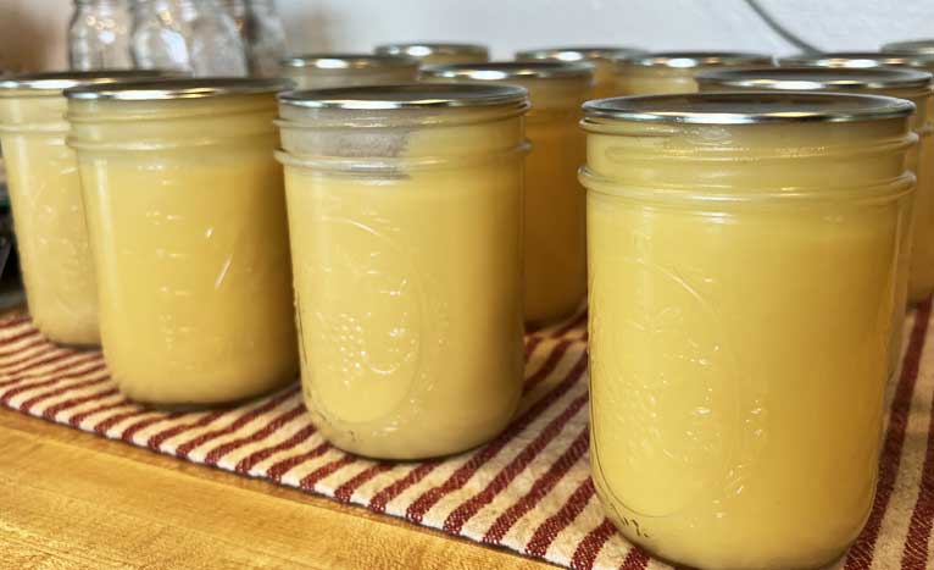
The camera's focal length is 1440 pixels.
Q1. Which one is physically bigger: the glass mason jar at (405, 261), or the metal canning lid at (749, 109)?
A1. glass mason jar

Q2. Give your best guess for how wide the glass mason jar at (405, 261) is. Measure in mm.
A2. 70

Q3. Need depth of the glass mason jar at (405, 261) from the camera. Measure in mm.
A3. 445

